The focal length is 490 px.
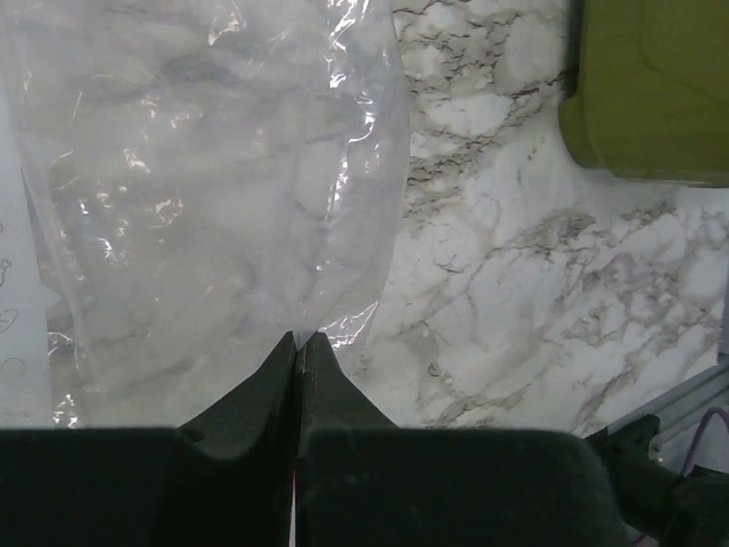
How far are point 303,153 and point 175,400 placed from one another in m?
0.139

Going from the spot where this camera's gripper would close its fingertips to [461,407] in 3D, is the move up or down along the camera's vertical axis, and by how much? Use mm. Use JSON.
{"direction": "down", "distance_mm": 77}

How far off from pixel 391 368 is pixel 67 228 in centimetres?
20.1

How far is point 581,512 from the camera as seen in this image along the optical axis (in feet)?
0.103

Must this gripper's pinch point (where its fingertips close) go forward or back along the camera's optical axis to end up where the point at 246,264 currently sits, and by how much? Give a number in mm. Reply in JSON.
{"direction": "forward", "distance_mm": 97}

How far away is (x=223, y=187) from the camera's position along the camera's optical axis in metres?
0.231

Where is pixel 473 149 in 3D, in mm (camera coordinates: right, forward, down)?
(70, 328, -80)

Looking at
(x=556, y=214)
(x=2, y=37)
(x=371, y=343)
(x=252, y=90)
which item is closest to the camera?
(x=2, y=37)

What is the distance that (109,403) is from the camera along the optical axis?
0.702 ft

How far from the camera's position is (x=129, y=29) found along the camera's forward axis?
0.645ft

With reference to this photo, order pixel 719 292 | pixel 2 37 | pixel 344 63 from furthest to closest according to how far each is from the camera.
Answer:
pixel 719 292 → pixel 344 63 → pixel 2 37

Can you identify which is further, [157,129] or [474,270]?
[474,270]

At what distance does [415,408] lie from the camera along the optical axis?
33.4 centimetres

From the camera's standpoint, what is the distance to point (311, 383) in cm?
9.9

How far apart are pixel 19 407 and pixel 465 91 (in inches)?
11.55

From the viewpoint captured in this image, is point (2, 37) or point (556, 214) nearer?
point (2, 37)

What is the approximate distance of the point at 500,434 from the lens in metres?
0.034

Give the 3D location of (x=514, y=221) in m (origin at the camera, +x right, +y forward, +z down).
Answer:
(0.107, 0.364, -0.037)

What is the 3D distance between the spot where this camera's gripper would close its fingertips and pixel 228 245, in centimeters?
10.6

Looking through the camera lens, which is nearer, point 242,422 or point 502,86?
point 242,422

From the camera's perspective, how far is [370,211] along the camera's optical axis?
286mm

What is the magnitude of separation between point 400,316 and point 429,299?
1.03 inches

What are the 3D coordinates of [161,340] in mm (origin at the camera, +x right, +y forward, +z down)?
(-96, 224, 31)

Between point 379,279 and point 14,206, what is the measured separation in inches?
7.42

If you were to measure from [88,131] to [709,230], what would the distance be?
0.614m

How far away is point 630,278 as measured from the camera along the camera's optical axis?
48.0 centimetres

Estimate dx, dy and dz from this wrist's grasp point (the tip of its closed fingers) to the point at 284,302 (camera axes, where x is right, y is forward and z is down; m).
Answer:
(-0.024, 0.113, -0.005)
